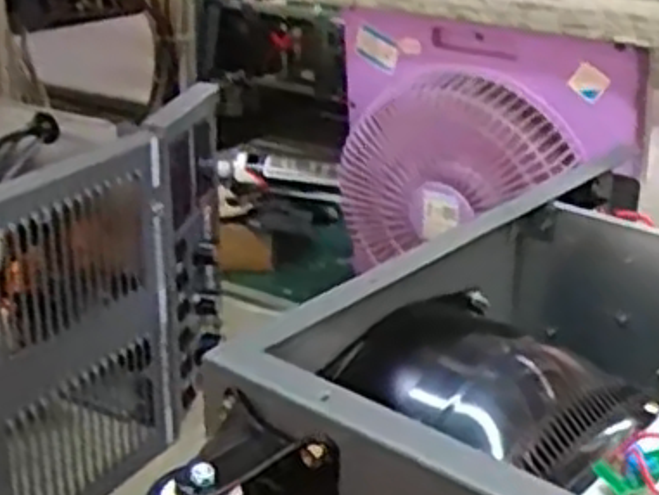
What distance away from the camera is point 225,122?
1.72 m

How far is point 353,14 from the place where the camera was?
1.01 m

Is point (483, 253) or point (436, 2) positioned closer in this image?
point (483, 253)

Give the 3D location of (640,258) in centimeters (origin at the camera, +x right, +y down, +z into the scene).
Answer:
(21.2, 0.8, 68.2)

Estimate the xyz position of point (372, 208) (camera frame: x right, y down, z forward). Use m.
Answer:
(0.044, -0.040, 1.035)

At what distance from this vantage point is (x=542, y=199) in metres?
0.70

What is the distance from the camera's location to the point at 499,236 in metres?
0.68

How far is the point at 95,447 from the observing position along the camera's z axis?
94.4cm

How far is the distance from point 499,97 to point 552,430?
0.45 m

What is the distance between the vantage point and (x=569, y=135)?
0.94 meters

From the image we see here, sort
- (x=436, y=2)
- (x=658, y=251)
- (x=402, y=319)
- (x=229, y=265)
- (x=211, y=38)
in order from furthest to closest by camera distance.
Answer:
1. (x=211, y=38)
2. (x=229, y=265)
3. (x=436, y=2)
4. (x=658, y=251)
5. (x=402, y=319)

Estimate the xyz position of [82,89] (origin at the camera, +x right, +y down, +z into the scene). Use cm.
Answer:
(-49.5, -31.8, 205.8)

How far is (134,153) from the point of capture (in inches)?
30.66

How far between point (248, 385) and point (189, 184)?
1.446 ft

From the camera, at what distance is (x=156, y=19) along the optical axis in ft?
5.11

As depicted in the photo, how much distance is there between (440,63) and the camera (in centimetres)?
98.6

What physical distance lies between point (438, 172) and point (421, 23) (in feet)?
0.47

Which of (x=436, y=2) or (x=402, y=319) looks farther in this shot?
(x=436, y=2)

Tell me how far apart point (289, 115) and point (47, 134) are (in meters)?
0.86

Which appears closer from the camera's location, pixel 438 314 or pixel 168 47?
pixel 438 314

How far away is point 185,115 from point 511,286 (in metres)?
0.34

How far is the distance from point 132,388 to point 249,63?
0.94 m

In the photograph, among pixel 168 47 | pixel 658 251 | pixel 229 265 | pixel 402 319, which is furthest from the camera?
pixel 168 47
